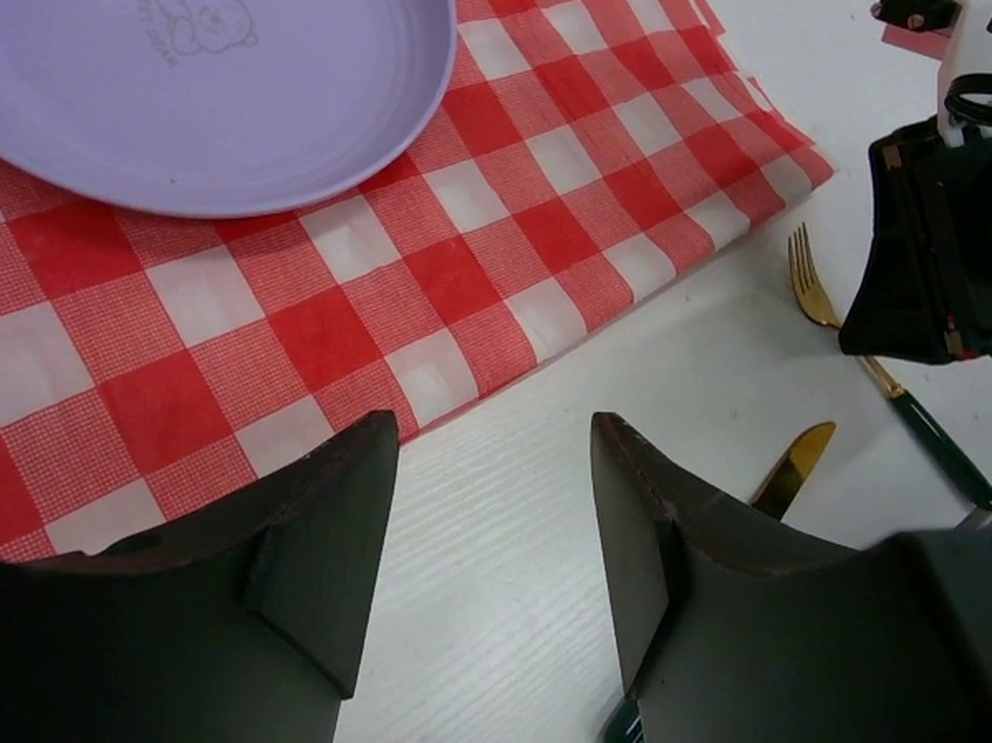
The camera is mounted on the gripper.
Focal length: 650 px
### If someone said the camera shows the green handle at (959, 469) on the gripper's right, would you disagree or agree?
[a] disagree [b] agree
[b]

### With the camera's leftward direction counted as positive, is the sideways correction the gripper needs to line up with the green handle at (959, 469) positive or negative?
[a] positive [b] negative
[b]

